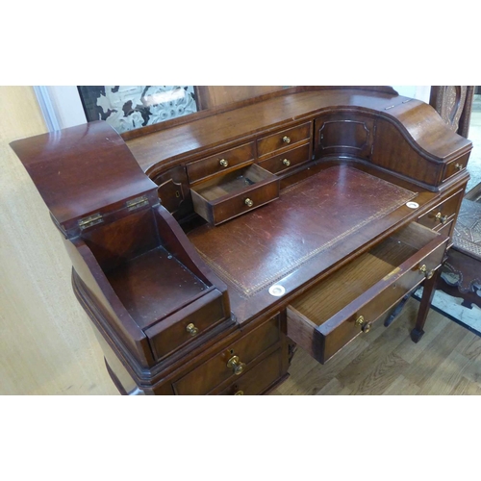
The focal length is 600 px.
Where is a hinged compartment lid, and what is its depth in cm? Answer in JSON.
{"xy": [84, 174], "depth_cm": 127.2}
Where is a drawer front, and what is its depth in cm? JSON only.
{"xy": [364, 305], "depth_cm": 135.6}
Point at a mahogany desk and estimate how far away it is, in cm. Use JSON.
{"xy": [250, 229], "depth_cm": 153.1}
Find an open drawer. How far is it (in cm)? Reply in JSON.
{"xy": [364, 291], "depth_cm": 145.7}
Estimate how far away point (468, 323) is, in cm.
208.0
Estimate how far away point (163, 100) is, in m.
1.635
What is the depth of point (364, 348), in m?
2.019
